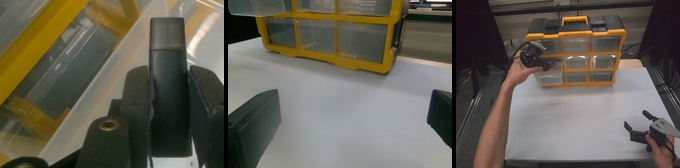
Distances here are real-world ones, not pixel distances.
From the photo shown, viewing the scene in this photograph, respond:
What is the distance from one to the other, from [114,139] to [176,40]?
47 millimetres

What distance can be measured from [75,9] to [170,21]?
0.178 feet

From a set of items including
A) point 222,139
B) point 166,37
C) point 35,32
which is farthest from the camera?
point 35,32

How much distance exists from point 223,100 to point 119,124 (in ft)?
0.11

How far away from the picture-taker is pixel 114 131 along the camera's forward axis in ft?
0.23

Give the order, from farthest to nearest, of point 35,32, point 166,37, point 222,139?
1. point 35,32
2. point 166,37
3. point 222,139

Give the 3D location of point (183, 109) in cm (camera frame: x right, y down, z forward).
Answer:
(2.6, 0.9, 8.7)

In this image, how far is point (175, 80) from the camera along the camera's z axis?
3.50 inches

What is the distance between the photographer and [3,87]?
119 mm

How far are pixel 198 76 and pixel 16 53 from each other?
0.08 metres

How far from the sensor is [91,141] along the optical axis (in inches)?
2.61

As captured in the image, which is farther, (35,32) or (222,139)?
(35,32)

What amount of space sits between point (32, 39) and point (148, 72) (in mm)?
59

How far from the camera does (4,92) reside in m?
0.12

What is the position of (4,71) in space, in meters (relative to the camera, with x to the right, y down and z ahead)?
(-0.047, -0.006, 0.116)

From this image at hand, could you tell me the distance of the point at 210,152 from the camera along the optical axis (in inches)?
2.86

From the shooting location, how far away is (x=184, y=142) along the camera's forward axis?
85 millimetres

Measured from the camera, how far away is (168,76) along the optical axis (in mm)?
89

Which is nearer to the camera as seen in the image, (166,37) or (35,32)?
(166,37)

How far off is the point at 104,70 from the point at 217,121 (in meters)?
0.07

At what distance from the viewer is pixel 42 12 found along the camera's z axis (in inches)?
4.78

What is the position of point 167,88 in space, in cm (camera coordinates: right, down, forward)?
(2.1, 0.2, 8.9)
